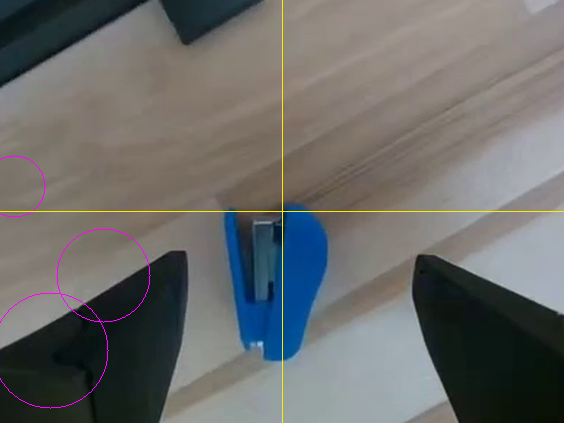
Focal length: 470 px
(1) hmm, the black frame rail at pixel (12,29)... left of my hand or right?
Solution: Left, judging by the image.
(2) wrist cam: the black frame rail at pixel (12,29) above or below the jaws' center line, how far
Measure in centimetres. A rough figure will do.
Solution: Looks like 5 centimetres up.
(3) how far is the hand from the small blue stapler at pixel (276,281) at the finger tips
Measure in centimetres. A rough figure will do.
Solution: 1 centimetre from the fingertips.
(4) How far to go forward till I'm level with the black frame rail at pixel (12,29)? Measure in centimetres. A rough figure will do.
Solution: Something like 3 centimetres.
